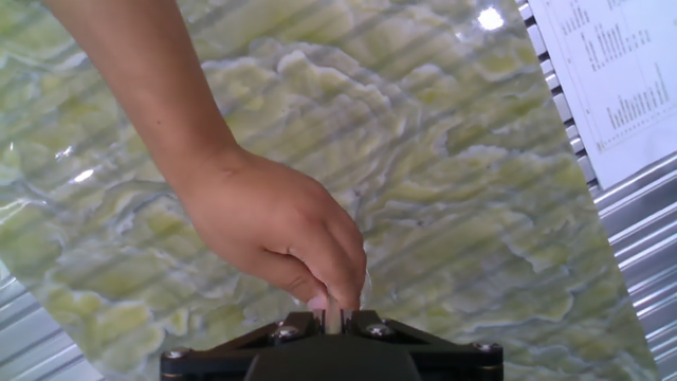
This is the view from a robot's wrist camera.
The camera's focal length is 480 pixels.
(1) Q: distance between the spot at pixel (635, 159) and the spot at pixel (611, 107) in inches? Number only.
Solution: 2.7
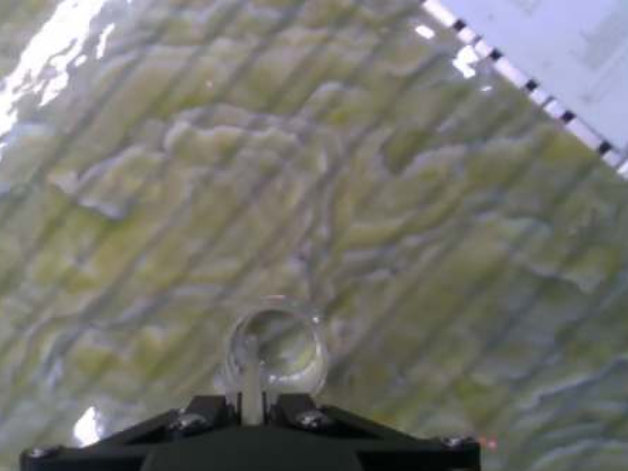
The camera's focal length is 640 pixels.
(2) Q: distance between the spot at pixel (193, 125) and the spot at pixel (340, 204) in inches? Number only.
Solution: 5.8
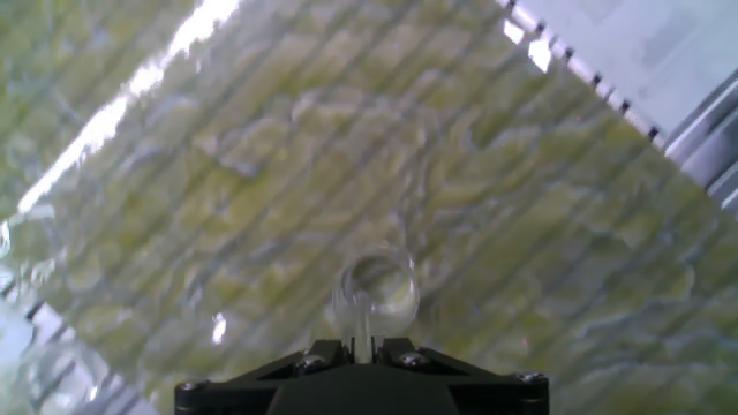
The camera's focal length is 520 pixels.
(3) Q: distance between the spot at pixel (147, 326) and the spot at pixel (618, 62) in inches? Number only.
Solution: 22.9
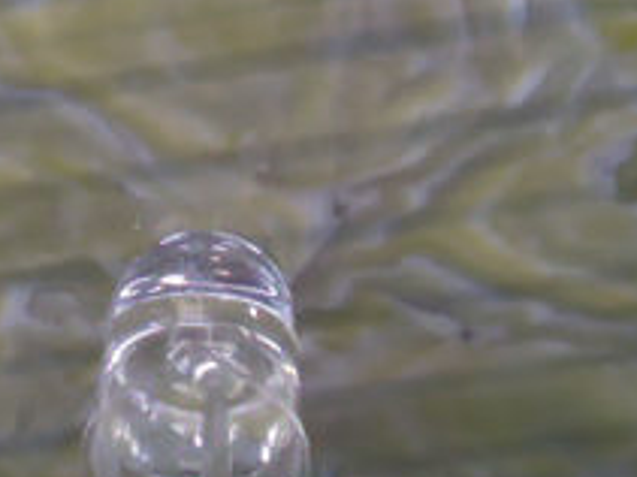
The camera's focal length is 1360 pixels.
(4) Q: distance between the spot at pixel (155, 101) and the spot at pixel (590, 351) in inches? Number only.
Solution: 8.3
